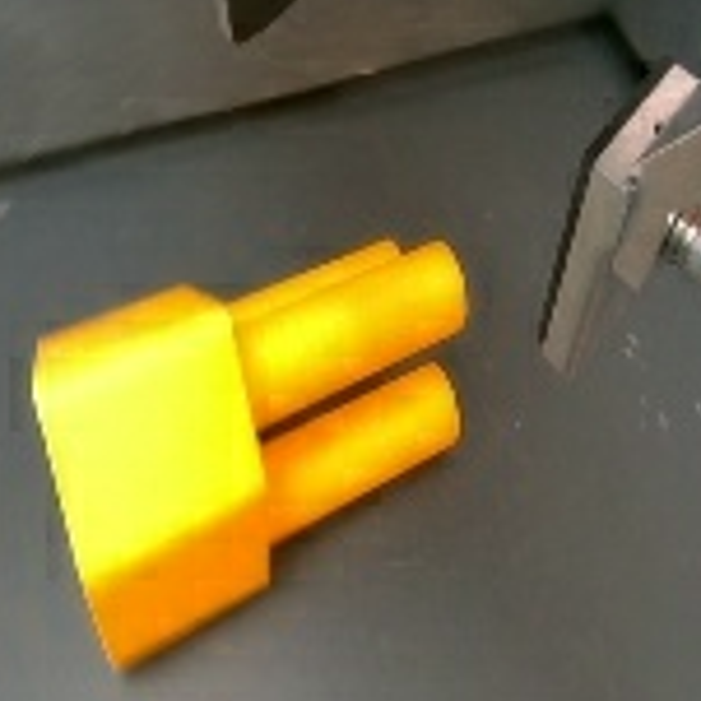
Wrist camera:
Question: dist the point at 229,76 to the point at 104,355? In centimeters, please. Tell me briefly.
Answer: Measured in 3D, the distance from the point at 229,76 to the point at 104,355 is 13.5 cm.

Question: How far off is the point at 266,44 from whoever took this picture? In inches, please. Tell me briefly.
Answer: From the viewpoint of this photo, the point at 266,44 is 10.3 in away.

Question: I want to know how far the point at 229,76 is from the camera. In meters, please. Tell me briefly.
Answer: The distance between the lens and the point at 229,76 is 0.260 m.

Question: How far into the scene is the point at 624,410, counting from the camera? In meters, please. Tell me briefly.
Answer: In camera coordinates, the point at 624,410 has a depth of 0.222 m.

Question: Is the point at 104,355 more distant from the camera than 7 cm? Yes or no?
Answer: Yes.

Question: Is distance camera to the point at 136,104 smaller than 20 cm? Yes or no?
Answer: No.

